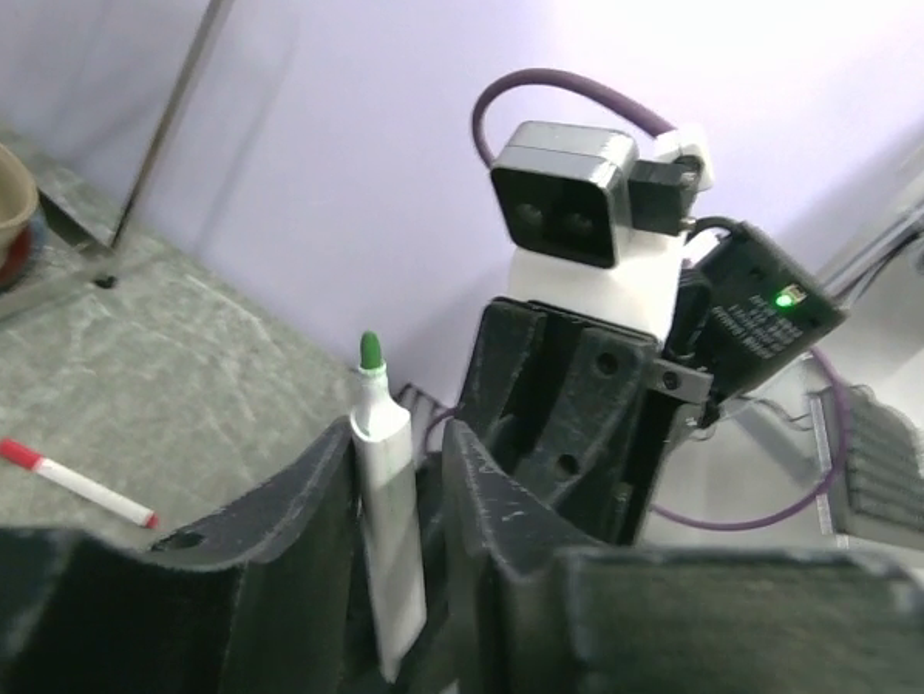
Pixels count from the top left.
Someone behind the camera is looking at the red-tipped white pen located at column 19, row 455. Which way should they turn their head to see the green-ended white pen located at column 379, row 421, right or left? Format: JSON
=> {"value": "right"}
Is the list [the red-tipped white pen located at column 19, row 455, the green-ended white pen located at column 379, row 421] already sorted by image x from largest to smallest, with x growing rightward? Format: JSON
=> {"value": "no"}
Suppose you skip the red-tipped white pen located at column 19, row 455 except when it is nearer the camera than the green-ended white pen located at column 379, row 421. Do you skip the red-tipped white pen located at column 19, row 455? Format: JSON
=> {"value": "yes"}
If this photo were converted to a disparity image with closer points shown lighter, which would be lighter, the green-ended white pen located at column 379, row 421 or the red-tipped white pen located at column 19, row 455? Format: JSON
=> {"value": "the green-ended white pen"}
